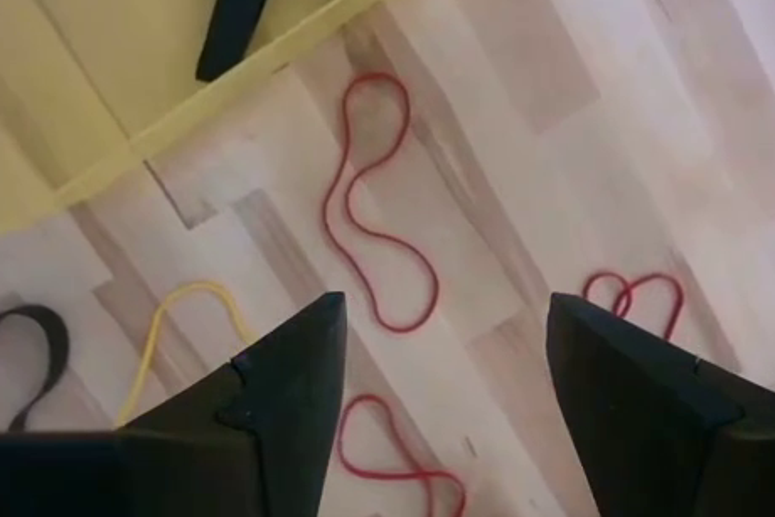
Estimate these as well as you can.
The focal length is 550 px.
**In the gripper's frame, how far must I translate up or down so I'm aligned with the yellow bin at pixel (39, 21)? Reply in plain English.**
For the arm to point straight at the yellow bin at pixel (39, 21), its up/down shift in the end effector's frame is 5.8 centimetres up.

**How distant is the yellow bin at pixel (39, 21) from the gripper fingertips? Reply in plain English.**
The Euclidean distance from the gripper fingertips to the yellow bin at pixel (39, 21) is 26.3 centimetres.

